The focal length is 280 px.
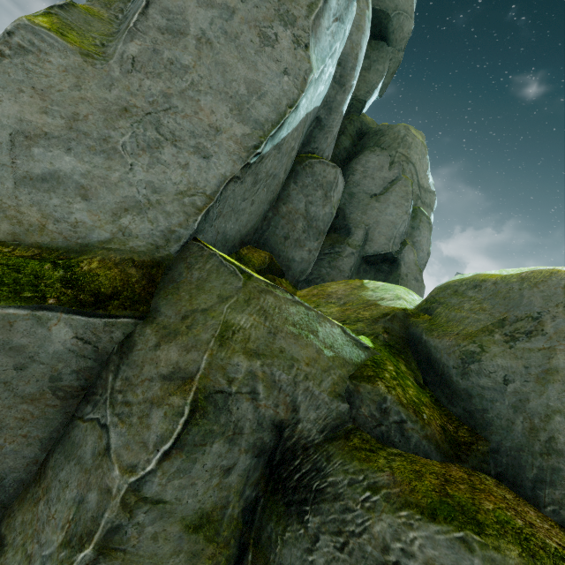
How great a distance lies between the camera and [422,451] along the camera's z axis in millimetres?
2691

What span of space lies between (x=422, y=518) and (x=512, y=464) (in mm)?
1293

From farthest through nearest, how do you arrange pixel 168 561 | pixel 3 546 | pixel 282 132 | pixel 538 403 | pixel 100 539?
pixel 282 132, pixel 538 403, pixel 3 546, pixel 168 561, pixel 100 539

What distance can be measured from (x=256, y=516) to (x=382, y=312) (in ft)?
11.0

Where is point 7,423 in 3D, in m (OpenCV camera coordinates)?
(-2.57, 1.31, 2.64)

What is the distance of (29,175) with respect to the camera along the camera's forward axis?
139 inches

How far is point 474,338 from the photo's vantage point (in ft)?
11.5

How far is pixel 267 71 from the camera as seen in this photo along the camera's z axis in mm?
4711

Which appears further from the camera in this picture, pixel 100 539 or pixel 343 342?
pixel 343 342

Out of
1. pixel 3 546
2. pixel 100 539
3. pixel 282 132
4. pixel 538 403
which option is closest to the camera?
pixel 100 539

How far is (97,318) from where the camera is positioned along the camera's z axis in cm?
289

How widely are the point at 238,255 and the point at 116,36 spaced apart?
3880mm

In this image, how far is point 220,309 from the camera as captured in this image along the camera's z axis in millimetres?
3027

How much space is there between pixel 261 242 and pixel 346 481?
520 centimetres

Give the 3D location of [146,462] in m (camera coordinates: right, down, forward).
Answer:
(-1.03, 1.36, 2.14)

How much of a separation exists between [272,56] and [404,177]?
672 centimetres

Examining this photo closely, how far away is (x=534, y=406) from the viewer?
109 inches

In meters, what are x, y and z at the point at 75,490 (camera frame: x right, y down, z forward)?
(-1.69, 1.69, 2.30)

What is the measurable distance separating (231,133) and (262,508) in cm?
492

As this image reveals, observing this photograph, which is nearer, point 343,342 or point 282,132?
point 343,342

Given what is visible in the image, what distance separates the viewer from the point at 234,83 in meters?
4.50

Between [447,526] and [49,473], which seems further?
[49,473]

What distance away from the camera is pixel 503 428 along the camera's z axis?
290 centimetres
